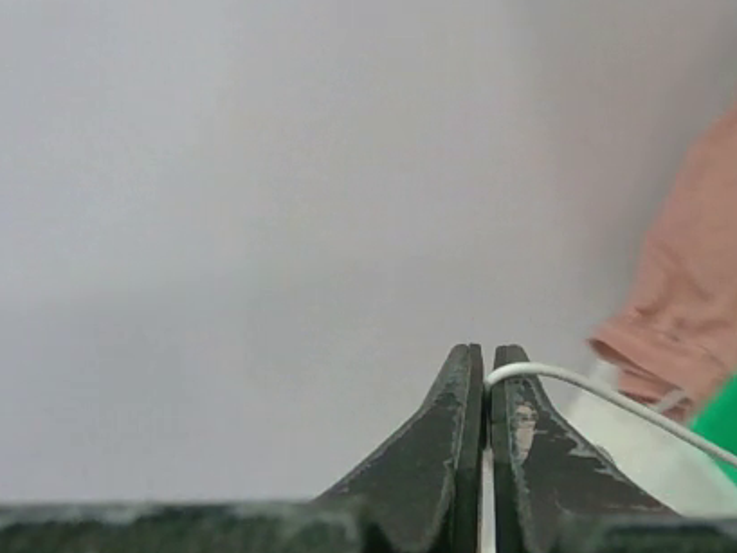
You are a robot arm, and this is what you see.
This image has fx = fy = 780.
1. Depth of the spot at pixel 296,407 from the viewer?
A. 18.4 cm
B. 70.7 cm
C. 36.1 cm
B
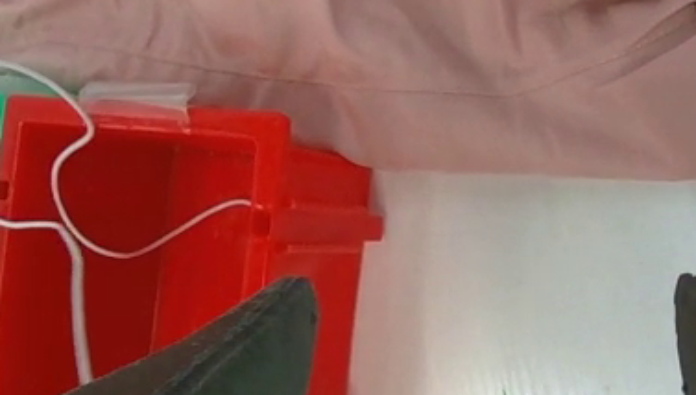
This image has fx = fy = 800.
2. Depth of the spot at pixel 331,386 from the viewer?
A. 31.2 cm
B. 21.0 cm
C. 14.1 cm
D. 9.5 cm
A
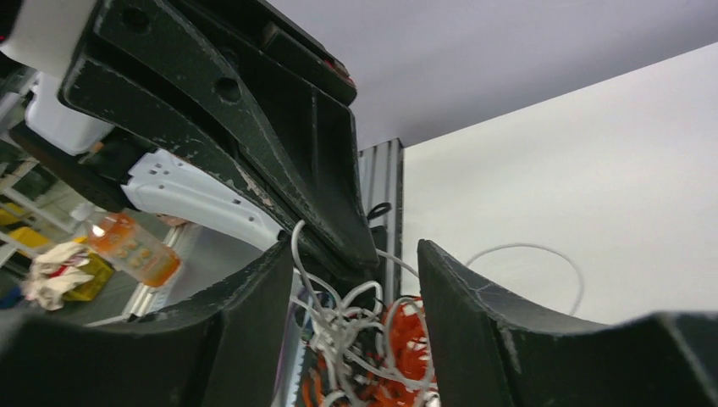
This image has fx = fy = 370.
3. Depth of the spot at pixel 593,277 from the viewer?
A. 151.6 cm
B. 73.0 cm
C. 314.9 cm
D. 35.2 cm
D
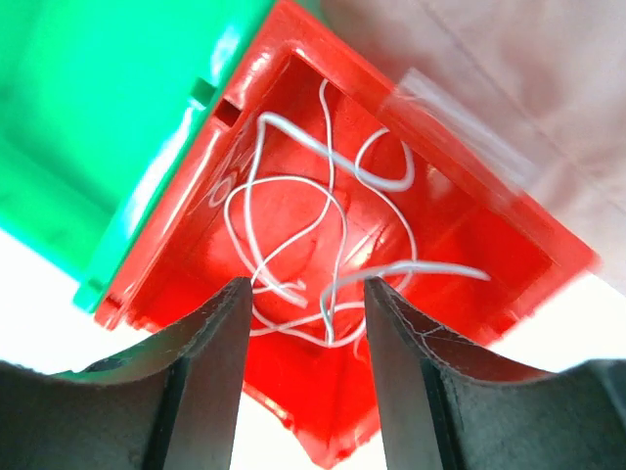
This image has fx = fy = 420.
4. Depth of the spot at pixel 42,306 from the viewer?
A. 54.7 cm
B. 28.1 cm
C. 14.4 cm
B
